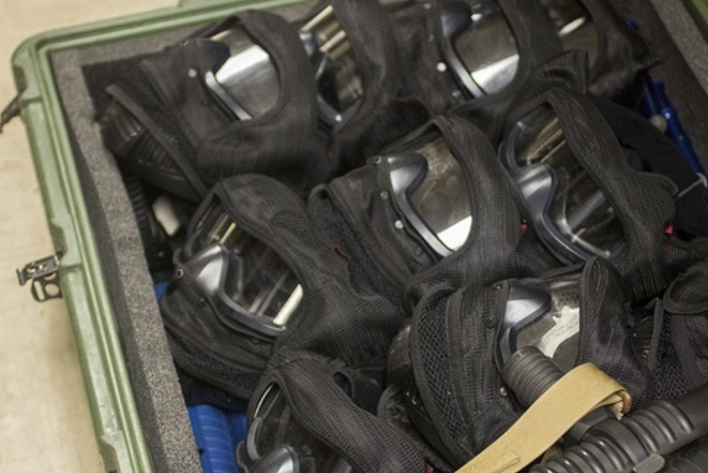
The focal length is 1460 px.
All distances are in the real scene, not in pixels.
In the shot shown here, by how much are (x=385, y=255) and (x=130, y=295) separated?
299 millimetres

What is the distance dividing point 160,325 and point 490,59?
0.55 meters

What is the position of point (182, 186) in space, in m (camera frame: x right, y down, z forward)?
(-0.22, -0.06, 1.85)

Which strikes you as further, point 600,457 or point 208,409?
point 208,409

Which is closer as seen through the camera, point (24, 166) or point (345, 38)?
point (345, 38)

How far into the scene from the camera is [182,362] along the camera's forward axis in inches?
67.9

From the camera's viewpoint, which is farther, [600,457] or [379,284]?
[379,284]

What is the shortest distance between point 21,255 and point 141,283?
2.15 ft

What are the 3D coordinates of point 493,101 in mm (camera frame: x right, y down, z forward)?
(174, -167, 1827)

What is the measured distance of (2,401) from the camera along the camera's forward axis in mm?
2126

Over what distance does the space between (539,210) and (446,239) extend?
114 mm

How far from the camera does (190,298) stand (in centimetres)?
174

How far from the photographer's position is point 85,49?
76.4 inches

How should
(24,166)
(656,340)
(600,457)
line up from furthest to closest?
(24,166)
(656,340)
(600,457)

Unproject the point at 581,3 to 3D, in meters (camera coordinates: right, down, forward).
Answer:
(0.30, -0.30, 1.92)

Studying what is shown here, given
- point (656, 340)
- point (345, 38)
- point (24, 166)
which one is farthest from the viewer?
point (24, 166)

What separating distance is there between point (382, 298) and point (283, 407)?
0.18m

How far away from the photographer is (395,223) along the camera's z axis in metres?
1.72

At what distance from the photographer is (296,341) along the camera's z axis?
1.66m

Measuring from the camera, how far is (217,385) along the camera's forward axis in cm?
174

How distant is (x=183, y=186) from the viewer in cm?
185

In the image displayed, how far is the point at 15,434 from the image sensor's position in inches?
82.2

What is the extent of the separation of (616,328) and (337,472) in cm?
34
